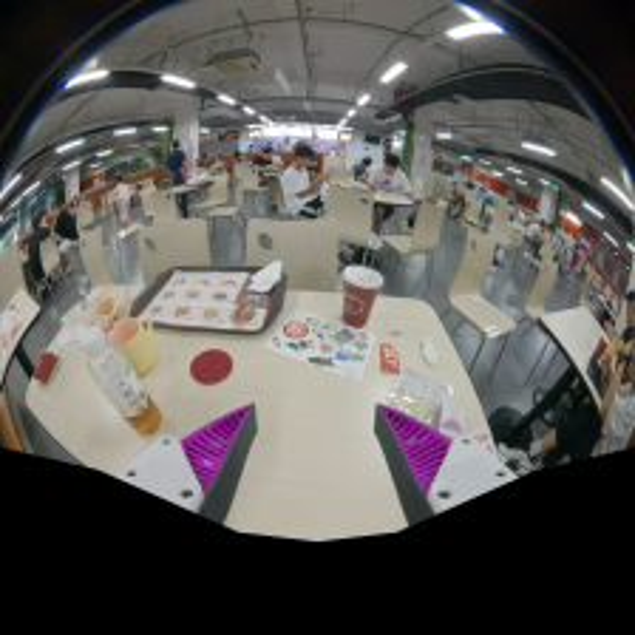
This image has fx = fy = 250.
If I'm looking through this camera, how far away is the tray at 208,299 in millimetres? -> 614mm.
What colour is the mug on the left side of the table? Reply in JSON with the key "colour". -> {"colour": "yellow"}
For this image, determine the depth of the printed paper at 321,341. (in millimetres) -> 541mm.
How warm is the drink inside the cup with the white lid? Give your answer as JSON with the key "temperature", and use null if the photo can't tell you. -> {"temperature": null}
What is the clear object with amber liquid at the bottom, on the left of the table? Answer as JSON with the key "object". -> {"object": "plastic bottle"}
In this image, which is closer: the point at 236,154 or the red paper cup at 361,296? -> The red paper cup at 361,296.
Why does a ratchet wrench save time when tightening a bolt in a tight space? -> It lets you swing the handle back and forth without taking the wrench off the bolt.
